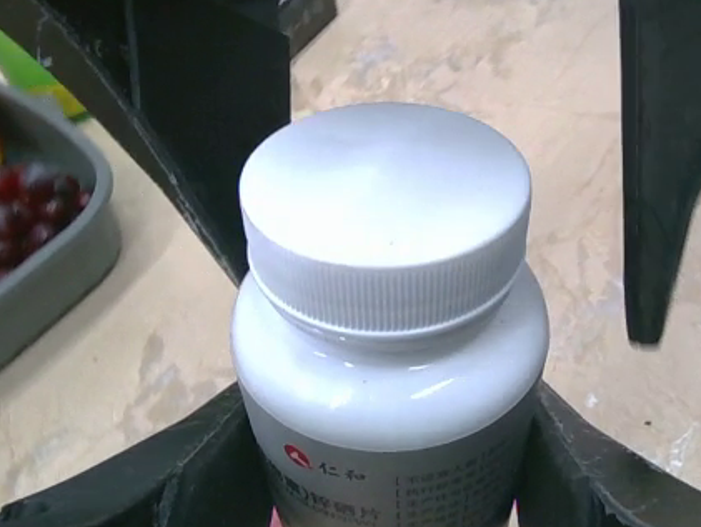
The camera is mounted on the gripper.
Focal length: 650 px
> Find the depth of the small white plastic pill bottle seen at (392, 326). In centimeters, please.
Around 7.9 centimeters
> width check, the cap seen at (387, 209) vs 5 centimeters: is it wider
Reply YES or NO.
NO
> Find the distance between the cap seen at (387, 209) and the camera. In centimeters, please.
Around 8.0 centimeters
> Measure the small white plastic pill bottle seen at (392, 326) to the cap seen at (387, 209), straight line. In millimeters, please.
Around 14 millimeters
